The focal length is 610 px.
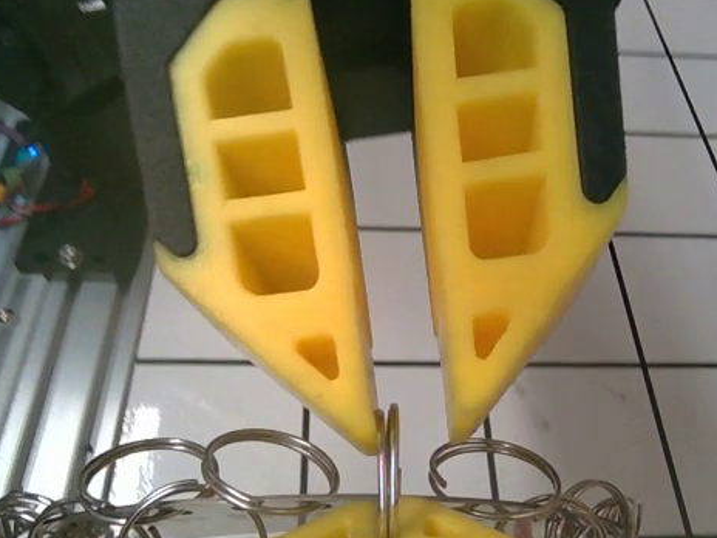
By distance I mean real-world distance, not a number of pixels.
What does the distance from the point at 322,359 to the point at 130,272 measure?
0.325 metres

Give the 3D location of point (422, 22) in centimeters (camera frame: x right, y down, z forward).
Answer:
(0.9, -3.2, 8.3)

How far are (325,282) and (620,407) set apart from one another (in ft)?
1.023

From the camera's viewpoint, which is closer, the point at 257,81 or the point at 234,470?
the point at 257,81

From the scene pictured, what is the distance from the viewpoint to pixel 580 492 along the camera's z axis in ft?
1.003

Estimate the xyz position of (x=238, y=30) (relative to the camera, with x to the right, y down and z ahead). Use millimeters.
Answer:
(-16, -32, 85)

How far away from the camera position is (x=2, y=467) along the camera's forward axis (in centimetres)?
31.0

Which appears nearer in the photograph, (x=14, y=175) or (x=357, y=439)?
(x=357, y=439)

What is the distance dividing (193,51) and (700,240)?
419 millimetres

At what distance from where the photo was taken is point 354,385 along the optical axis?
0.080 m

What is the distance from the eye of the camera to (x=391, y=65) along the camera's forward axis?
0.124m

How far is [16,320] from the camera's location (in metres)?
0.358

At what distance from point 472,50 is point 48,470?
0.313 meters

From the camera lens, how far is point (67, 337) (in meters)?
0.354

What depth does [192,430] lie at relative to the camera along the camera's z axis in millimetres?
324

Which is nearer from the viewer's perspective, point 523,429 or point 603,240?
point 603,240

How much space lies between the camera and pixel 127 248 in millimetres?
386
